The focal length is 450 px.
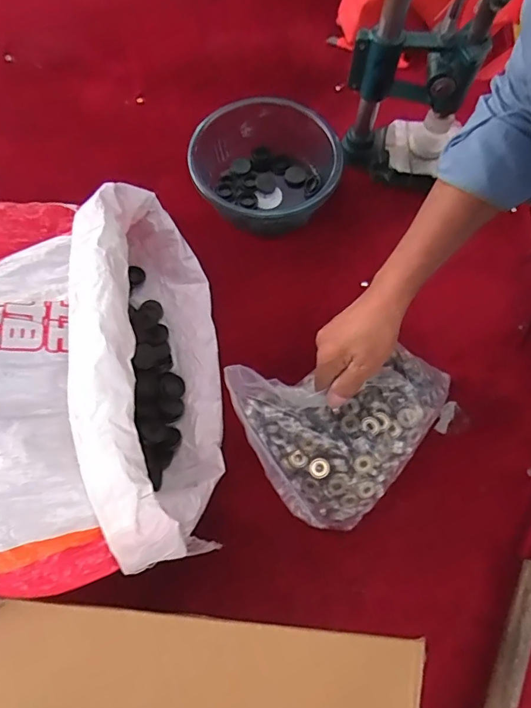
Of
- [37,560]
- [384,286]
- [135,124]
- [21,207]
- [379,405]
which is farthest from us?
[135,124]

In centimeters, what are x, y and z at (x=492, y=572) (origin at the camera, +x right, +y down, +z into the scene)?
(26.4, 25.4, 52.6)

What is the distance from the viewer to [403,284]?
423 millimetres

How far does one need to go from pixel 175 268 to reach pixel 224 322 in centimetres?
10.4

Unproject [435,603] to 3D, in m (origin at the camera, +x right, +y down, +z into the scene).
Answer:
(0.195, 0.285, 0.521)

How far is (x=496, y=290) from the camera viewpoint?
2.118 ft

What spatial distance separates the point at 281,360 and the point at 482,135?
0.352 metres

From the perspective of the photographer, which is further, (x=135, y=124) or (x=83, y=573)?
(x=135, y=124)

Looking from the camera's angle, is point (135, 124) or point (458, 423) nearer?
point (458, 423)

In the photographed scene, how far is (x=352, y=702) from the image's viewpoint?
36.7cm

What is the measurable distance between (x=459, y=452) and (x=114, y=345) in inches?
17.51

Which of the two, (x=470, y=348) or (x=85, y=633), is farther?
(x=470, y=348)

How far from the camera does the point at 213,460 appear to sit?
1.761 feet

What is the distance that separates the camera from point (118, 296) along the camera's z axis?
0.440 metres

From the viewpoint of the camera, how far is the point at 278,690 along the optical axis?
0.365 metres

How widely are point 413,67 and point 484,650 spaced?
2.768ft

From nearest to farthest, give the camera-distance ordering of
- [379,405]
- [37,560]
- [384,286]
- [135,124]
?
[37,560], [384,286], [379,405], [135,124]

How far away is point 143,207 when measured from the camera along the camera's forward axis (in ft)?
1.905

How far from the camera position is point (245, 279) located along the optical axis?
0.647 meters

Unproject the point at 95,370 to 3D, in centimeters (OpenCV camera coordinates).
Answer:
(-14.9, 1.4, 39.5)

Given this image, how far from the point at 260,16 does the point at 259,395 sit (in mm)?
793

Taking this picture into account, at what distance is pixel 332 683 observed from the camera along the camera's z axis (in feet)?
1.206

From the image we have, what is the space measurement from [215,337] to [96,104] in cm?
49.7
